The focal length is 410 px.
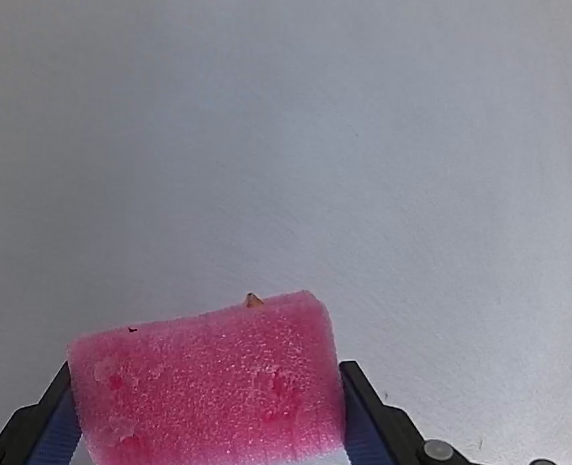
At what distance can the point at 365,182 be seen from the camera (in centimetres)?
20.7

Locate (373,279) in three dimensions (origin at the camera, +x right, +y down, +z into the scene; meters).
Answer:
(0.045, 0.023, 0.203)

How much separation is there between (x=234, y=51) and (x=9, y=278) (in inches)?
6.54

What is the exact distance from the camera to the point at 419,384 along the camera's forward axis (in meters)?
0.203

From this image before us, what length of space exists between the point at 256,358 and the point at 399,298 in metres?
0.126

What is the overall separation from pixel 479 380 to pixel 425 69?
0.592 feet

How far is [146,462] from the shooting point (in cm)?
8.8

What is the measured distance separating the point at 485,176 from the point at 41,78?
254 millimetres

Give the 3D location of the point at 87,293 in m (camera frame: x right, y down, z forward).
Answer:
(-0.094, 0.029, 0.179)

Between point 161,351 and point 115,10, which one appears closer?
point 161,351

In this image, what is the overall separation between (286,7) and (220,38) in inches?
1.73

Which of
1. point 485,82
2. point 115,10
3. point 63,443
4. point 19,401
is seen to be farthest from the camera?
point 485,82

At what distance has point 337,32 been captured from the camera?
213 mm

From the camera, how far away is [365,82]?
0.697ft

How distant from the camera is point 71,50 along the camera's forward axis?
0.187 metres

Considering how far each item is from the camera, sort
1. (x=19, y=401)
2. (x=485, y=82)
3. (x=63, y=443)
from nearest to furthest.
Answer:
(x=63, y=443), (x=19, y=401), (x=485, y=82)

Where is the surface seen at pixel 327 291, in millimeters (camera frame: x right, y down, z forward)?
(21, 28, 199)

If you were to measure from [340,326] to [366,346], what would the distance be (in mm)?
18

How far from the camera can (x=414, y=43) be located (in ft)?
0.726

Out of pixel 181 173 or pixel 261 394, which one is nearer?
pixel 261 394

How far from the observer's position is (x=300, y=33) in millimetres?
209

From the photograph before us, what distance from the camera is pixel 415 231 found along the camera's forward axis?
20.9 cm
